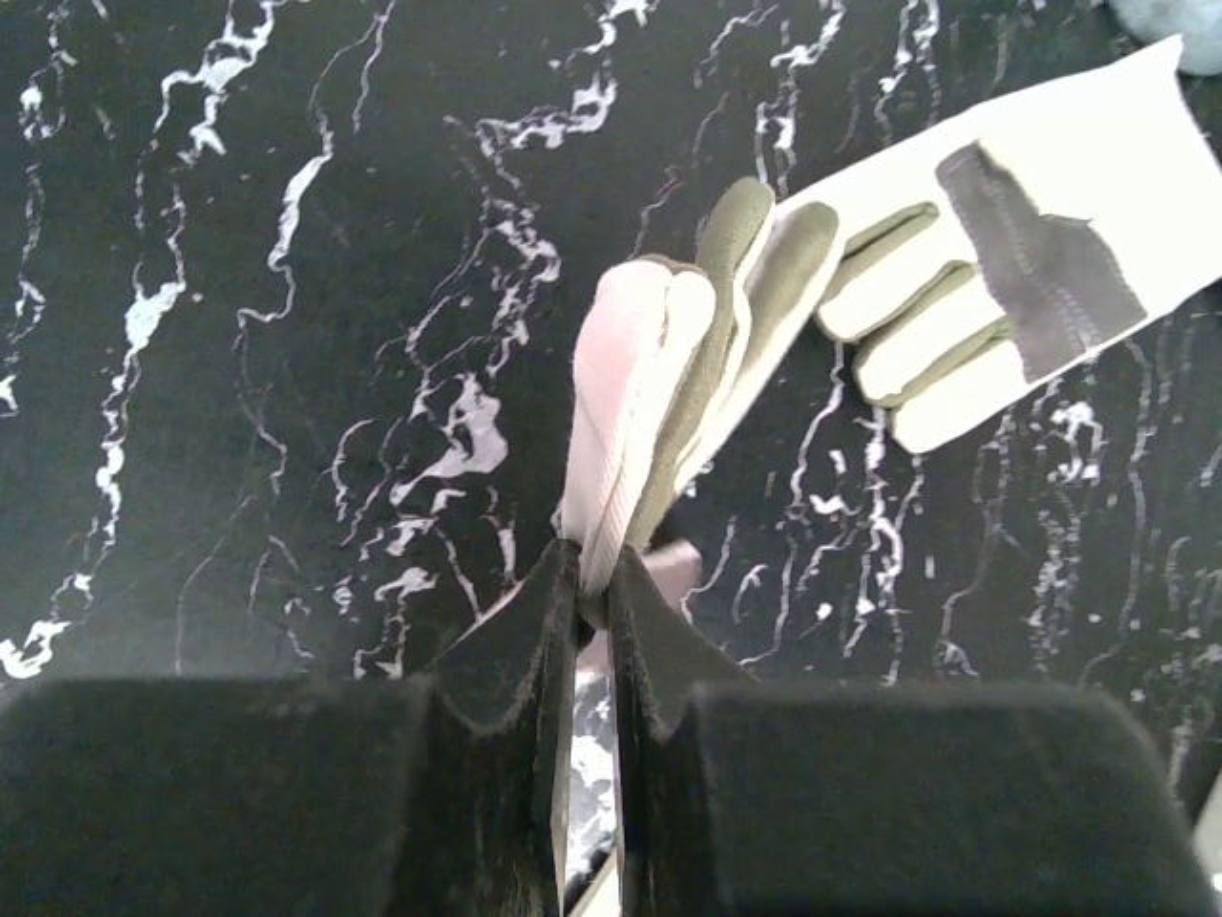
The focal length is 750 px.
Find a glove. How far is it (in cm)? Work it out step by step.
Pixel: (1037, 228)
Edge pixels: (965, 114), (1083, 360)
Apparent span = √((1083 − 965)² + (360 − 114)²) = 273 px
Real span ≈ 13.2 cm
Distance from the camera = focal length × real span / apparent span = 750 × 13.2 / 273 = 36.3 cm
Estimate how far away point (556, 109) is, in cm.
31.4
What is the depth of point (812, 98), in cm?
34.6
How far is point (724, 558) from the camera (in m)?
0.325
